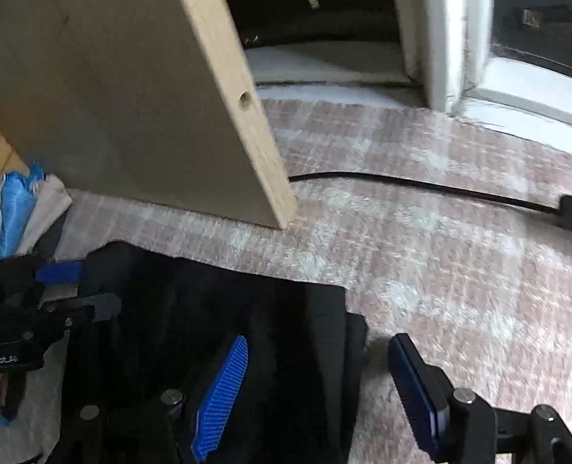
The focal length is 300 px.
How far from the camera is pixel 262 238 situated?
184 mm

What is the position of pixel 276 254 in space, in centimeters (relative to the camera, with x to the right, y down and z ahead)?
(-0.5, 1.3, 17.5)

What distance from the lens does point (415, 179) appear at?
0.16m

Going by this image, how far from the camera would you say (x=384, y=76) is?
0.661 feet

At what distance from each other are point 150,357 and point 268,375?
79 mm

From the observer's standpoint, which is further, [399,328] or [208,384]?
[399,328]

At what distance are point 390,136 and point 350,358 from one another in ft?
0.47

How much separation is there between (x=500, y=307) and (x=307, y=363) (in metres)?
0.10

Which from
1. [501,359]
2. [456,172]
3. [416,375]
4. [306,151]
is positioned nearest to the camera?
[416,375]

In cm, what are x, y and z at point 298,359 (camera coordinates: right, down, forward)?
(0.5, 6.2, 13.6)

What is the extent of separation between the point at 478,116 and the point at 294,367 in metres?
0.20

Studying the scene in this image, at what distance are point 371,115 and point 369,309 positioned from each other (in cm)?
14.0

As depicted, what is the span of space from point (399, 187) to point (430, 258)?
0.05m

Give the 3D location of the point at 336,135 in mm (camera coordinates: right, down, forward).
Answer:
(35, -69, 201)

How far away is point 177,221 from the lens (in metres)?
0.22

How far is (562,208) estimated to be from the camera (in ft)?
0.37

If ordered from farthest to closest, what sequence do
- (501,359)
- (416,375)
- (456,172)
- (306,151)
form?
(306,151) > (456,172) > (501,359) > (416,375)

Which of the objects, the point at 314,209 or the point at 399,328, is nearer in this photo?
the point at 399,328

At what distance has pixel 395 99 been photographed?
0.20 meters

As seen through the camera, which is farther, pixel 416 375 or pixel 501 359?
pixel 501 359

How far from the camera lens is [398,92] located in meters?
0.20

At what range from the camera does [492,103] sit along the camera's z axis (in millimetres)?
167

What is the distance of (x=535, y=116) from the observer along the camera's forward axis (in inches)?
5.97
